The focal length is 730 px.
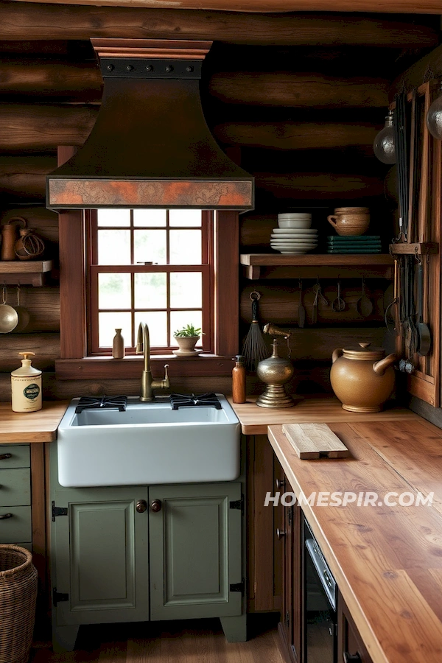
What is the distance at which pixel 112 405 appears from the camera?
12.4ft

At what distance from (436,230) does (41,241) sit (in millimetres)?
1948

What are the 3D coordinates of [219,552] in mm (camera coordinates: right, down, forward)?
(-5, 1056, 3486)

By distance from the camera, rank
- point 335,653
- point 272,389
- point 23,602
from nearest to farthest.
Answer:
point 335,653, point 23,602, point 272,389

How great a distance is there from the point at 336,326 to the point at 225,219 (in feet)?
2.84

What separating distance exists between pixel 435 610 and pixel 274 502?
1.93 metres

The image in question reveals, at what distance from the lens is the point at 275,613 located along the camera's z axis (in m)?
3.73

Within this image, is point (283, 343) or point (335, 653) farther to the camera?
point (283, 343)

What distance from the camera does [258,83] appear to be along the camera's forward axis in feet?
12.7

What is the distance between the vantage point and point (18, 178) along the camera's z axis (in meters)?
3.84

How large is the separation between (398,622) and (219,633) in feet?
7.30

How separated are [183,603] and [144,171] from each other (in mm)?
2046

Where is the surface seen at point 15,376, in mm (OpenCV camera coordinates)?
(-1025, 226, 3641)

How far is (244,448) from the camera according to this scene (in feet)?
11.5

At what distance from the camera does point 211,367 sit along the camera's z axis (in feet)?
13.1

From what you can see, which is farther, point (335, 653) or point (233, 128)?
point (233, 128)

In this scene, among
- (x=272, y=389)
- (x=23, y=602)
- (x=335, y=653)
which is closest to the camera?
(x=335, y=653)

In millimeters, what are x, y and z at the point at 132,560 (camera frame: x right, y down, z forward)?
(-414, 1080, 3428)

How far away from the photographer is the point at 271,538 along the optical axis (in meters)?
3.55

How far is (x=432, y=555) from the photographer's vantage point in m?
1.92

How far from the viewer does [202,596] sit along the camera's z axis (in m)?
3.50

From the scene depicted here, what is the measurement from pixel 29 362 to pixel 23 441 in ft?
1.81

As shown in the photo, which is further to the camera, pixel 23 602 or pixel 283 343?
pixel 283 343
